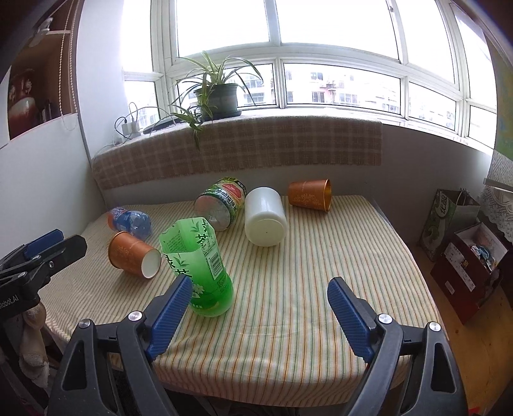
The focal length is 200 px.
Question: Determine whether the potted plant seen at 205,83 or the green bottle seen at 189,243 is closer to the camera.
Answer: The green bottle.

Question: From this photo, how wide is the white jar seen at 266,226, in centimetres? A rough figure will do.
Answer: 6 centimetres.

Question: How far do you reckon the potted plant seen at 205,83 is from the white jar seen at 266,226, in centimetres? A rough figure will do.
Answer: 41 centimetres.

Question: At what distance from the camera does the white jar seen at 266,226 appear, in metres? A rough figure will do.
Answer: 0.31 metres.

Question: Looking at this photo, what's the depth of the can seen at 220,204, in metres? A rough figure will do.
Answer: 0.35 metres.

